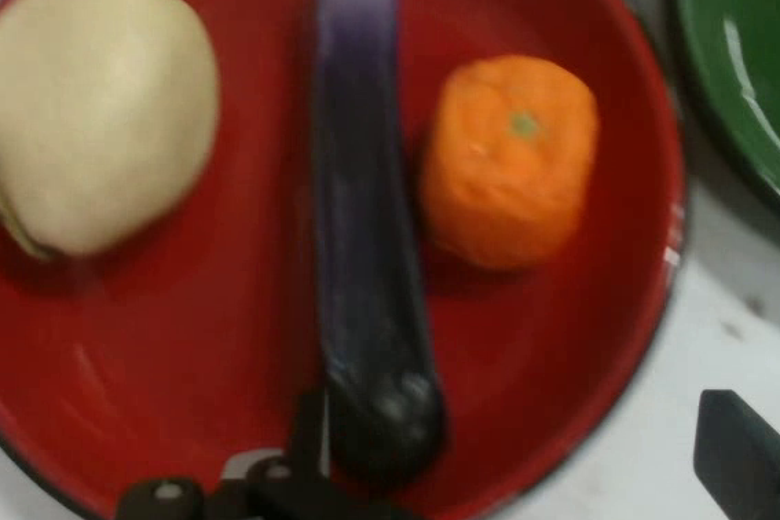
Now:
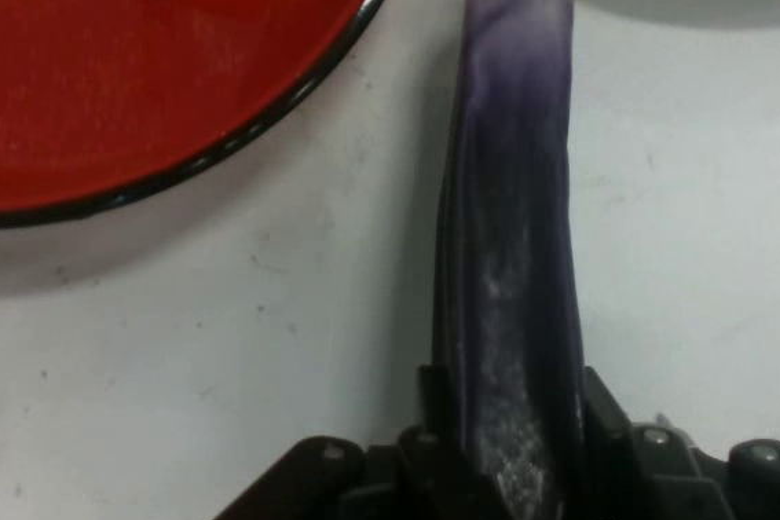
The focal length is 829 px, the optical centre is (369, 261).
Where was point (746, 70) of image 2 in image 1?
out of view
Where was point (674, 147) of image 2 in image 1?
out of view
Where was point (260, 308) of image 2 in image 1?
out of view
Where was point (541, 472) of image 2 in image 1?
out of view
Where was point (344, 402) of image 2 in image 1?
out of view
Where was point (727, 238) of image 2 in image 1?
out of view
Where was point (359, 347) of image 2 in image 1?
out of view
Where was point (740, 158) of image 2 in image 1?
out of view
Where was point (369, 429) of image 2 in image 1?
out of view
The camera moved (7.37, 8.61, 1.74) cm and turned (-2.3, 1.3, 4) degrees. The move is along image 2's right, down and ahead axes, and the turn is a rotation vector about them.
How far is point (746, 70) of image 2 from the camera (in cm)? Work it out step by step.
Same point in image 1: out of view, so can't triangulate
Depth ≈ 24.9 cm
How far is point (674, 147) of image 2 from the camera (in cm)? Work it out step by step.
Same point in image 1: out of view, so can't triangulate
Depth ≈ 24.5 cm
